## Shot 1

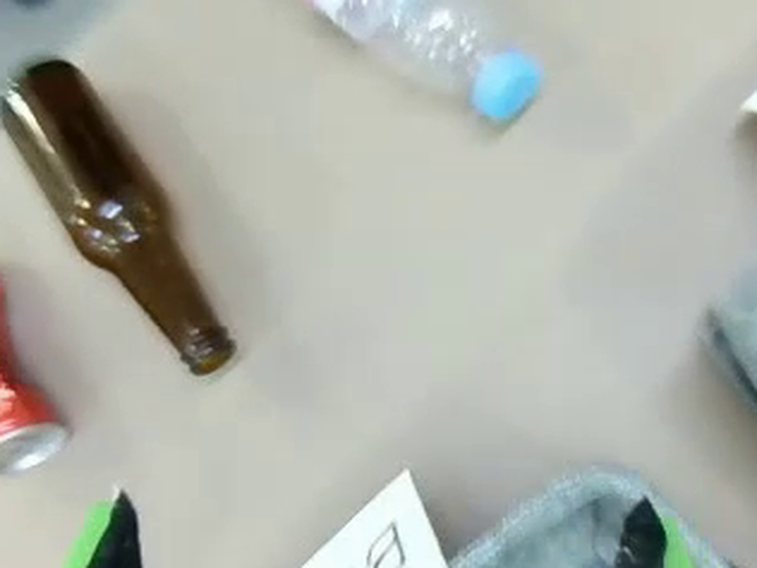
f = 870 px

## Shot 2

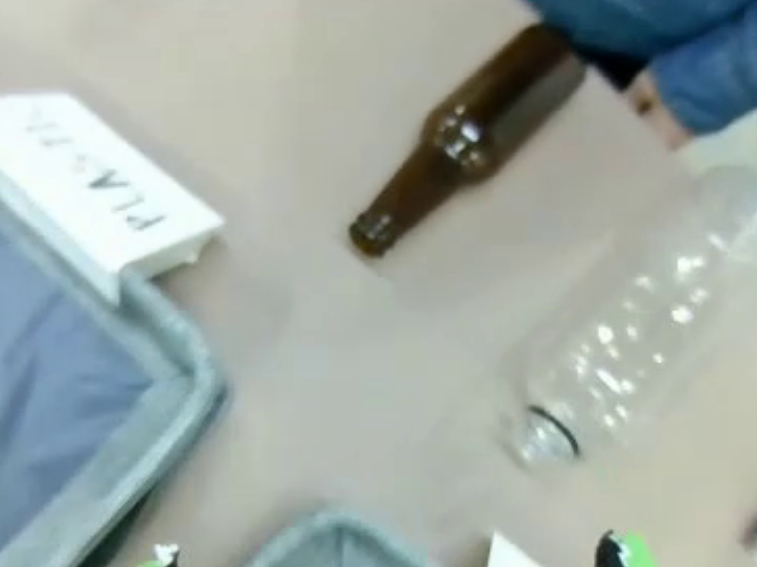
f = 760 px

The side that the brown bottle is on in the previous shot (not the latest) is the left.
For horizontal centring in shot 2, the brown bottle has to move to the left.
